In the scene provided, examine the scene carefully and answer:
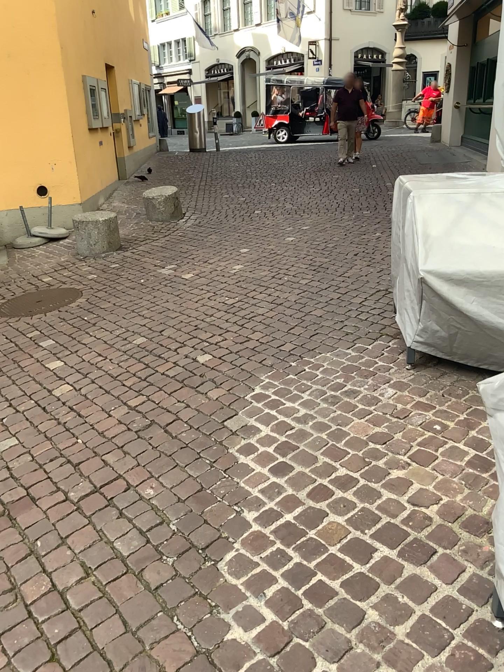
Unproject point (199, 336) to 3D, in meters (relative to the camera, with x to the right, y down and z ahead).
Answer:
(-0.35, 0.05, 3.82)

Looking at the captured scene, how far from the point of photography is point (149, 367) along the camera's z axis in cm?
344

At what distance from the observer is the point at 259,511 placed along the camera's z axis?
213 cm

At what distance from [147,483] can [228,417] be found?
0.58 m

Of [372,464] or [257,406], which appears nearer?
[372,464]

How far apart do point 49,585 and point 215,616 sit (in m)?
0.61

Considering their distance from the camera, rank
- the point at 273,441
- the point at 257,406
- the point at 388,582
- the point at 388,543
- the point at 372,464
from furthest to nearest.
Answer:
the point at 257,406
the point at 273,441
the point at 372,464
the point at 388,543
the point at 388,582

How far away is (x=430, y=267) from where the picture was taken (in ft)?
8.51

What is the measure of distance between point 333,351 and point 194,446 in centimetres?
114

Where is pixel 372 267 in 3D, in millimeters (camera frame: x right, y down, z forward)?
(1022, -511, 4703)

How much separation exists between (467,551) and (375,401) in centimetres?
101

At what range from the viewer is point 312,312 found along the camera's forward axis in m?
3.98

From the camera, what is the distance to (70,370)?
140 inches

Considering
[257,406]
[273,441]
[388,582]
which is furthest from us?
[257,406]

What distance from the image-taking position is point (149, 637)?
1.68 m

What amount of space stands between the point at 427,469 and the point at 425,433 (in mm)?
263

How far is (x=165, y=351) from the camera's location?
364 centimetres

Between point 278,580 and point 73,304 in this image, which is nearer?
point 278,580

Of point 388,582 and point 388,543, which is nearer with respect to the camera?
point 388,582

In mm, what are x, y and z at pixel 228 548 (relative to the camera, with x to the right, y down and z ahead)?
(-79, 771, 1964)

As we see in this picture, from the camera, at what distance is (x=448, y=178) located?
2.91 m

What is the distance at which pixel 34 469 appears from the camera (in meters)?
2.57

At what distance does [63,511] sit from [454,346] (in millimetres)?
1989
